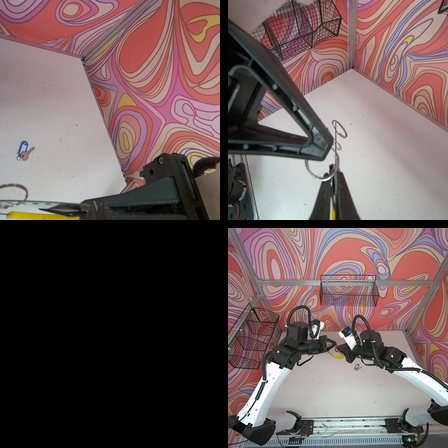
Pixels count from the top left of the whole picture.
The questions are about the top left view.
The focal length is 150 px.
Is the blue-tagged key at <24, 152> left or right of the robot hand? left
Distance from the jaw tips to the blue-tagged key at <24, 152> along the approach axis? about 32.6 cm
